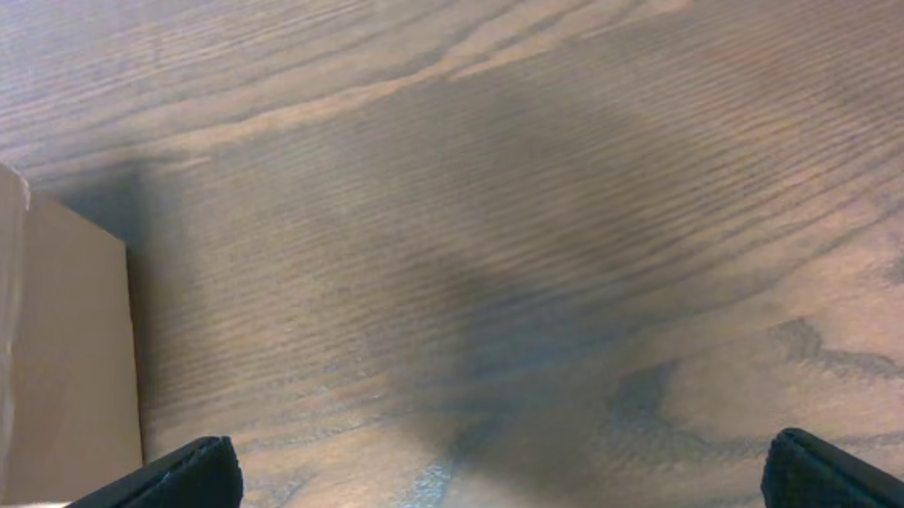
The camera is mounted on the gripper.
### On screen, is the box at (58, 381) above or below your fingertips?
Above.

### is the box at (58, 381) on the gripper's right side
No.

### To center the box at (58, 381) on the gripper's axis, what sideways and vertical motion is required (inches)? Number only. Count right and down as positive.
-6.4, 1.7

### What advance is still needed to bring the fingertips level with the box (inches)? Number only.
3.5

